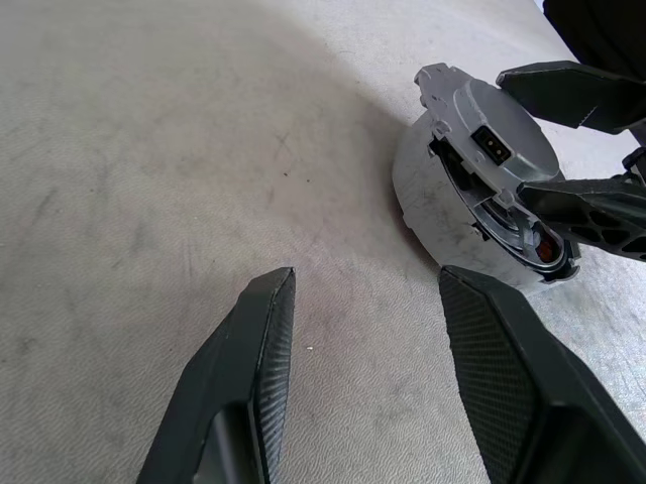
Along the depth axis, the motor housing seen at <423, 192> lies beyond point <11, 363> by 7.2cm.
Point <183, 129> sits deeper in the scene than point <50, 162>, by 2.6cm.
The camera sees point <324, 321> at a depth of 11.4cm.
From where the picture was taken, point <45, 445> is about 7.1cm away.
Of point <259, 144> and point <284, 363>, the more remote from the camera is point <259, 144>.
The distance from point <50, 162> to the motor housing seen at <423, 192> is 11.6cm.
